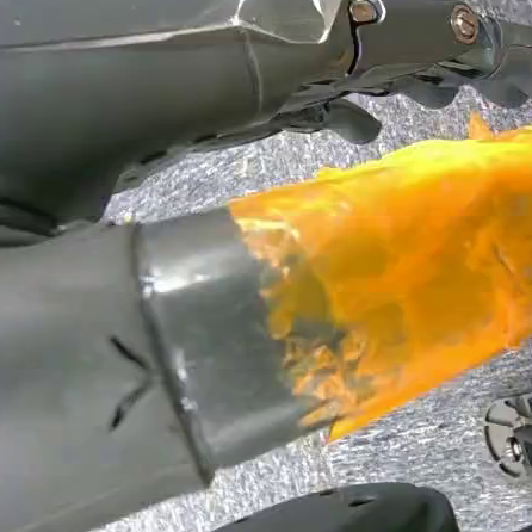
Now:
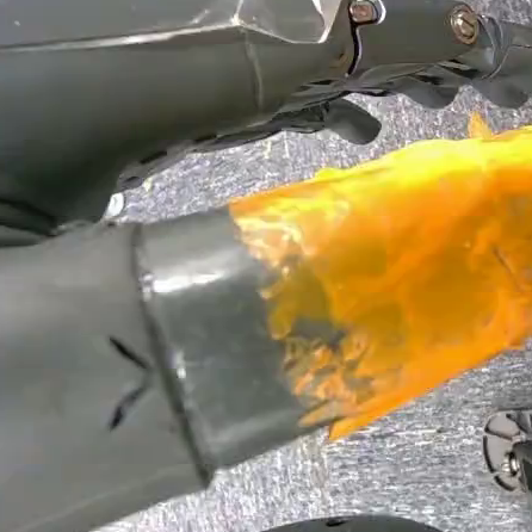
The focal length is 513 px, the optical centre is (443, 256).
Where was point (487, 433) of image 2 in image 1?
[488, 423]
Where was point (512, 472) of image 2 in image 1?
[515, 457]
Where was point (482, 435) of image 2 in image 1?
[483, 426]
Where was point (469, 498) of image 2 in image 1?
[477, 489]
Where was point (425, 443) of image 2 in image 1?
[428, 440]
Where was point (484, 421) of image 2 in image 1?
[484, 411]
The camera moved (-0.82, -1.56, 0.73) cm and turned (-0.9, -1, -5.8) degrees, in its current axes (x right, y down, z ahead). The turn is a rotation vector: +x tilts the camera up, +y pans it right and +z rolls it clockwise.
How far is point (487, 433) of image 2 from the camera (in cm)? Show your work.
In image 1: (488, 423)
Lens distortion: small
Corrected for the turn = (488, 423) rotated by (0.9, 1, 5.8) degrees = (480, 418)
Disparity in y = 418 − 433 = -15 px
Pixels from centre = 418 − 256 = 162 px
Depth = (focal length × move down − pixels from centre × move ahead) / disparity = (513 × (-1.56) − 162 × 0.73) / (-15) = (-800.28 − 118.26) / (-15) = -918.54 / (-15) = 61.2 cm
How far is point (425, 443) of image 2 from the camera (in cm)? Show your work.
In image 1: (428, 440)
Lens distortion: small
Corrected for the turn = (428, 440) rotated by (0.9, 1, 5.8) degrees = (419, 429)
Disparity in y = 429 − 443 = -14 px
Pixels from centre = 429 − 256 = 173 px
Depth = (focal length × move down − pixels from centre × move ahead) / disparity = (513 × (-1.56) − 173 × 0.73) / (-14) = (-800.28 − 126.29) / (-14) = -926.57 / (-14) = 66.2 cm
